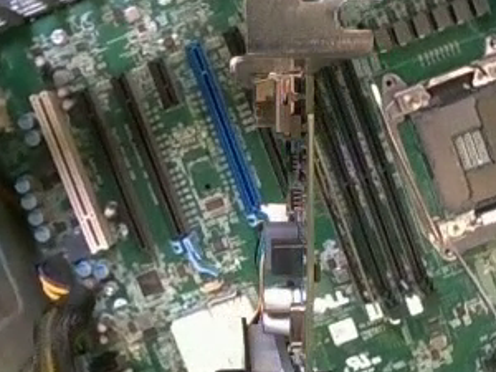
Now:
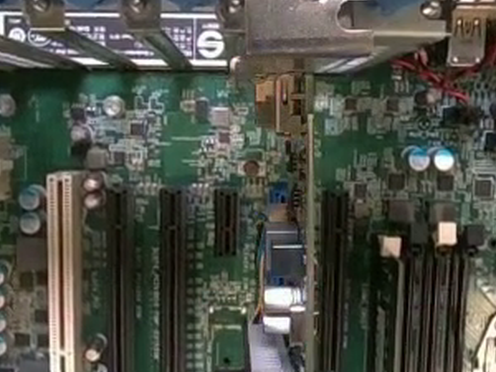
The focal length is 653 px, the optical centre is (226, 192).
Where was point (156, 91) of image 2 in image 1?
[83, 15]
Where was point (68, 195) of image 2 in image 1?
[50, 107]
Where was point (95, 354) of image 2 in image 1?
[110, 211]
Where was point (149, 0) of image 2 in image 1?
out of view
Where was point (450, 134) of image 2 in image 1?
out of view
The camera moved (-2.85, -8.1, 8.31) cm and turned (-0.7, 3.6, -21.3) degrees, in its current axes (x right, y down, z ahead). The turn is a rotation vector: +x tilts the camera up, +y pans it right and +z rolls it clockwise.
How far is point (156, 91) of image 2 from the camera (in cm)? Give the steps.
In image 1: (83, 15)
Lens distortion: small
With the camera's turn undone = (83, 15) rotated by (0.7, -3.6, 21.3) degrees = (117, -44)
Parallax in y = -44 − 91 = -135 px
Pixels from centre = -44 − 192 = -236 px
Depth = (focal length × move down − pixels from centre × move ahead) / parallax = (653 × (-8.1) − (-236) × 8.31) / (-135) = (-5289.3 − (-1961.16)) / (-135) = -3328.14 / (-135) = 24.7 cm
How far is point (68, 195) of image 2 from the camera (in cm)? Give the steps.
In image 1: (50, 107)
Lens distortion: small
With the camera's turn undone = (50, 107) rotated by (0.7, -3.6, 21.3) degrees = (51, 31)
Parallax in y = 31 − 195 = -164 px
Pixels from centre = 31 − 192 = -161 px
Depth = (focal length × move down − pixels from centre × move ahead) / parallax = (653 × (-8.1) − (-161) × 8.31) / (-164) = (-5289.3 − (-1337.91)) / (-164) = -3951.39 / (-164) = 24.1 cm
